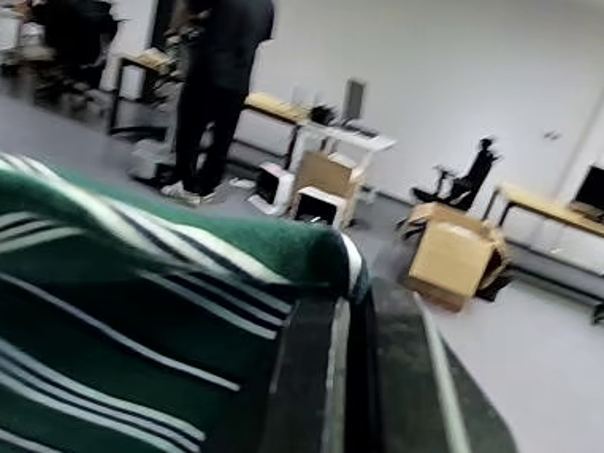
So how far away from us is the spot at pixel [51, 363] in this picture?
113 mm
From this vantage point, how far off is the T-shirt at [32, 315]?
112 mm
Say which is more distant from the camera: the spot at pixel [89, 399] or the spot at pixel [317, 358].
the spot at pixel [89, 399]
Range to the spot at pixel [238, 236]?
99 mm
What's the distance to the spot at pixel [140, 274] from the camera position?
103 mm
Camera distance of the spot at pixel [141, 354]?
107 mm
